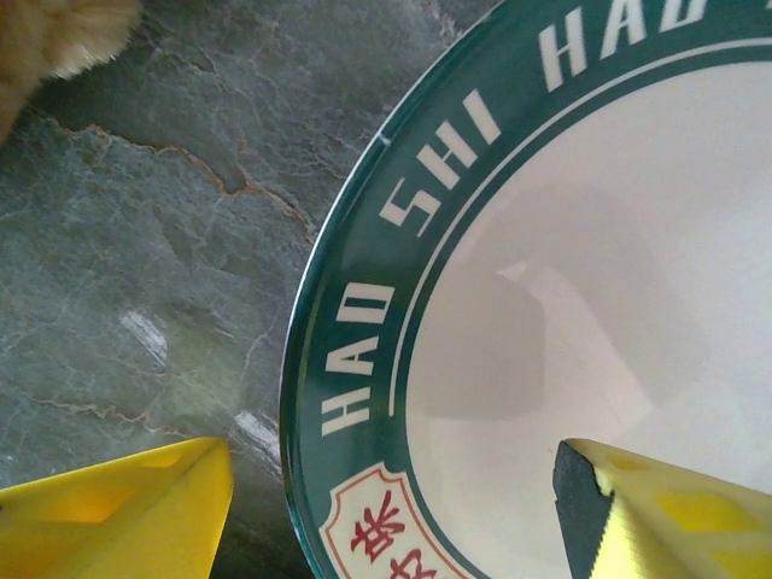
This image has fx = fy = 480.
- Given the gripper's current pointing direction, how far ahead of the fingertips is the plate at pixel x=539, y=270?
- 2.2 cm
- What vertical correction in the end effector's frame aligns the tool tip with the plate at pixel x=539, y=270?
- 3.3 cm up
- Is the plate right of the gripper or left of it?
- right
